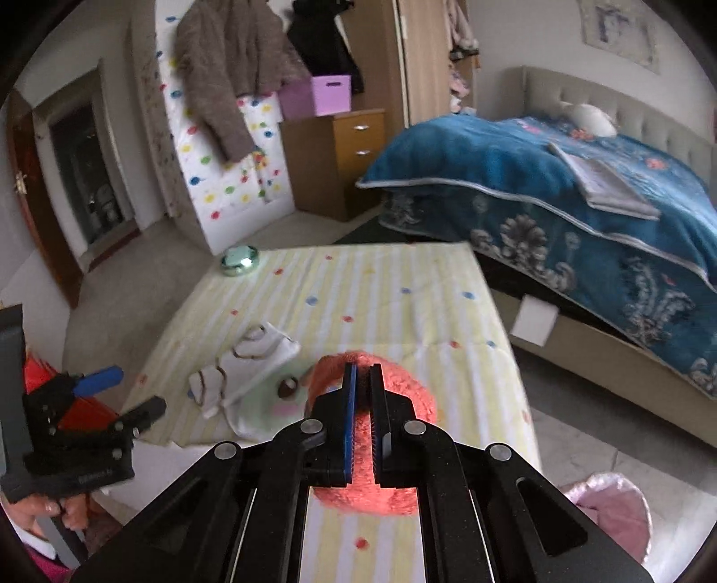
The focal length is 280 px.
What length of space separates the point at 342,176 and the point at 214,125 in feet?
2.211

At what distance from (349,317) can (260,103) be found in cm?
144.7

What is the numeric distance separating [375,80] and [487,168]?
4.099 feet

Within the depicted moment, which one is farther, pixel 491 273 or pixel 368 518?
pixel 491 273

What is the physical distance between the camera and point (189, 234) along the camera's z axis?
147.5 centimetres

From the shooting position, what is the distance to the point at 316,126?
1123mm

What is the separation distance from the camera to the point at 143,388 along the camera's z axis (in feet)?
0.819

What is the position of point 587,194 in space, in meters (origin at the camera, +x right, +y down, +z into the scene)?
(0.318, -0.156, 0.271)

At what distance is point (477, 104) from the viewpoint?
66.96 inches

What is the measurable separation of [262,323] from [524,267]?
1.464 ft

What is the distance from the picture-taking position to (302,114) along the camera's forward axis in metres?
1.145

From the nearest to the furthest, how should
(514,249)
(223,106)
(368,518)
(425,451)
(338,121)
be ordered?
(425,451) → (368,518) → (514,249) → (223,106) → (338,121)

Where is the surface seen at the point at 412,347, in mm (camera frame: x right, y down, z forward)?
(50, 43, 273)

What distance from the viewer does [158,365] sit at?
0.907 feet

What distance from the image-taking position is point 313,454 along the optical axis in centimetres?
6.6

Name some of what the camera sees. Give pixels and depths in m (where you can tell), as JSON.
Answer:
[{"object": "orange knitted glove", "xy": [415, 390]}, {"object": "striped table", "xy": [381, 287], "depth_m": 0.348}, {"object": "pink bag", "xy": [614, 516]}]

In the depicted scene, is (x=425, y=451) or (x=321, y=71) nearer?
(x=425, y=451)

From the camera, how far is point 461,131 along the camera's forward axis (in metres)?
0.385
